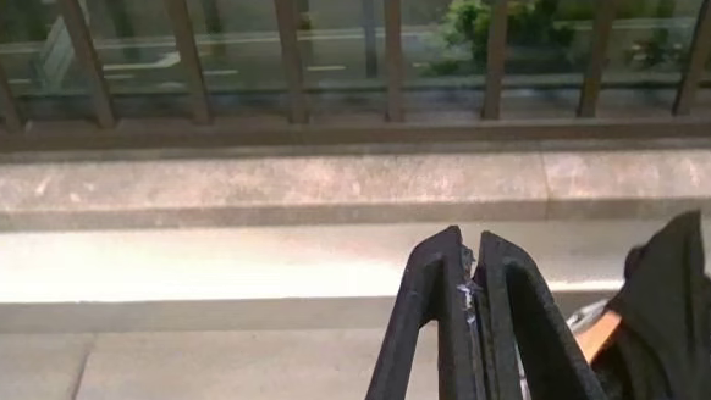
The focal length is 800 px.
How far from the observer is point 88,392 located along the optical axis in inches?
46.00

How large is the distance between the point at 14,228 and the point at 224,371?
13.86 inches

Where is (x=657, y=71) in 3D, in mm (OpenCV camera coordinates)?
(404, -170, 1053)

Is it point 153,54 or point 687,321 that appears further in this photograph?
point 153,54

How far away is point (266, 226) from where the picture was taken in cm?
106.3

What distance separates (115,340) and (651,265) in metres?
0.815

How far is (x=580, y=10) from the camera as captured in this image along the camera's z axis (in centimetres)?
99.6

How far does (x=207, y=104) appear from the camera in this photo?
1.053m

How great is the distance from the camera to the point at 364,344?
119.6 centimetres

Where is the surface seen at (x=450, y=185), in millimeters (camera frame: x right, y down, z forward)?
(128, -17, 1051)

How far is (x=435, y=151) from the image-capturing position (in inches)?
42.72

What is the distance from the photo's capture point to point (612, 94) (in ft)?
3.511

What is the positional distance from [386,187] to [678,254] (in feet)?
1.277

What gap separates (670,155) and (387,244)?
0.405 meters

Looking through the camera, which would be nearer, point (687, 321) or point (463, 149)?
point (687, 321)

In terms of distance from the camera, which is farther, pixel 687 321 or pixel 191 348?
pixel 191 348

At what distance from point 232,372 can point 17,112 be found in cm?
46.2

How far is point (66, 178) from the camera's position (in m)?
1.092

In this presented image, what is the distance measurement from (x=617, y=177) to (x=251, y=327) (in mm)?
588

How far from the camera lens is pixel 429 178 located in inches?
41.69

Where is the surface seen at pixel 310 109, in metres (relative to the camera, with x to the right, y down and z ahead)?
(-0.056, -0.119, 1.082)
